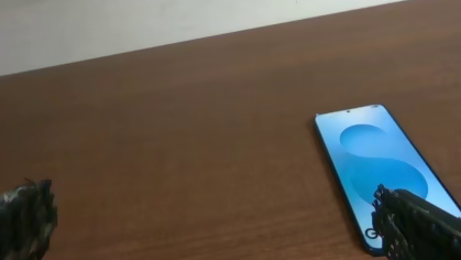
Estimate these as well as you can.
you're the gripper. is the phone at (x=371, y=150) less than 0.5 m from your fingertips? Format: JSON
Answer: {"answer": true}
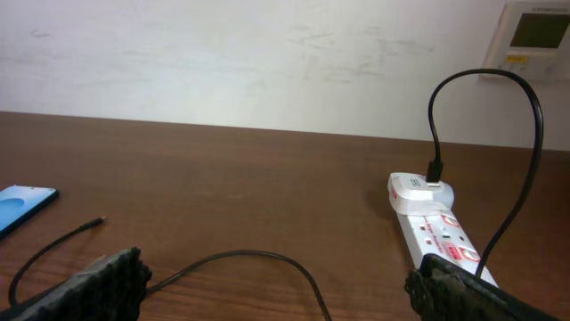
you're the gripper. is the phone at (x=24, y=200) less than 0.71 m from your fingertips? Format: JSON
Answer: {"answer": true}
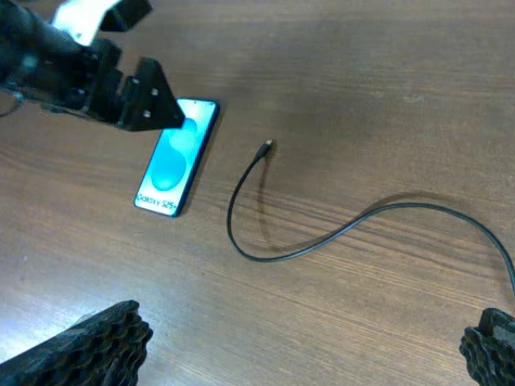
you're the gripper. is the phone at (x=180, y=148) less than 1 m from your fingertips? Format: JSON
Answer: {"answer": true}
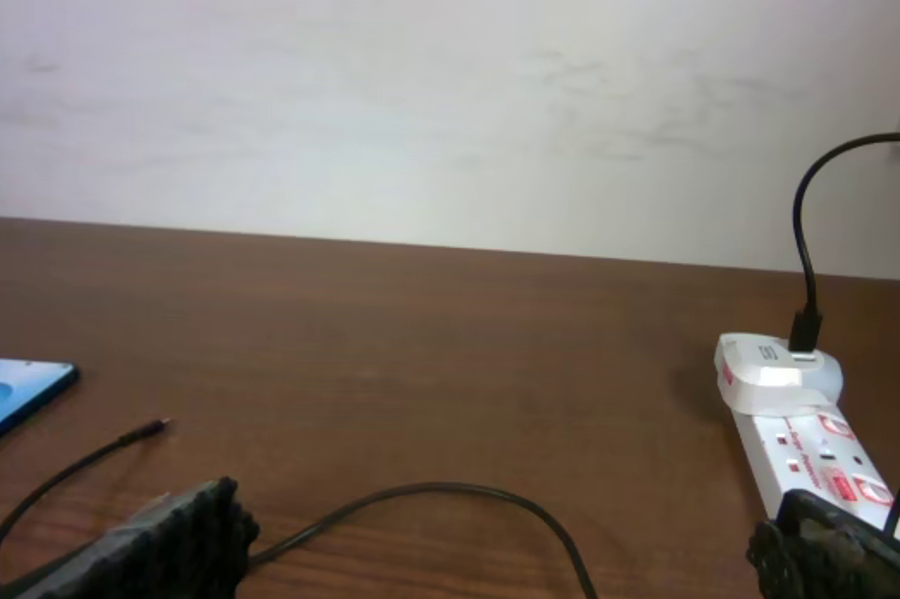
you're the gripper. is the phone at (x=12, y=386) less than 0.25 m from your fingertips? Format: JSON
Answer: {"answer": false}
